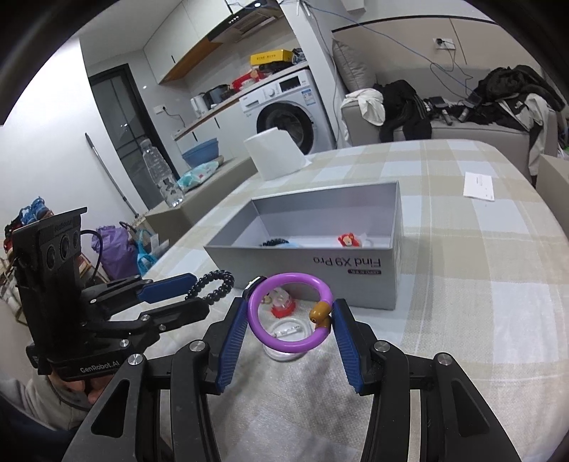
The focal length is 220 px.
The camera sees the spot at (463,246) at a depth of 169 mm.
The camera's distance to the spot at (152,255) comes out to 428 mm.
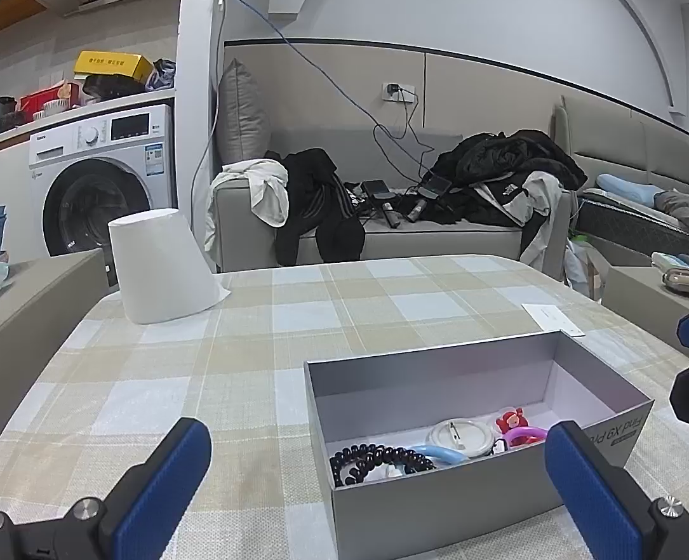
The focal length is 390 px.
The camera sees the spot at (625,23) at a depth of 1930 mm.
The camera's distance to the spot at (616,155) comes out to 2043 mm.
